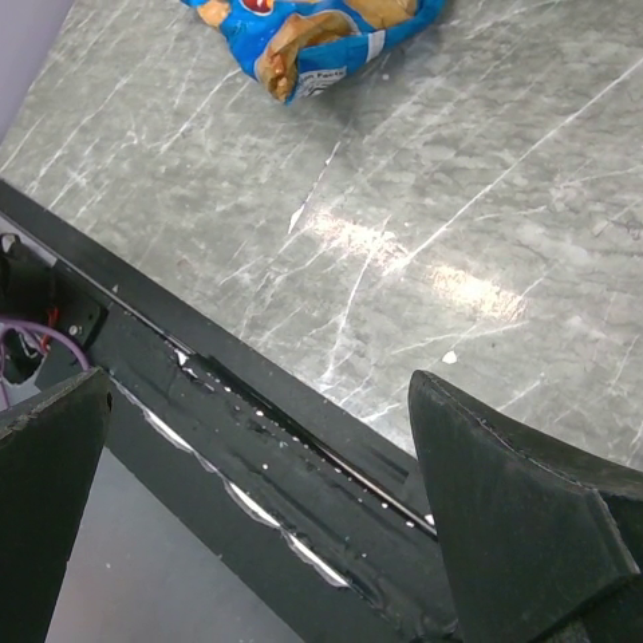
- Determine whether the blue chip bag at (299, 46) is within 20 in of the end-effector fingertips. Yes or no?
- Yes
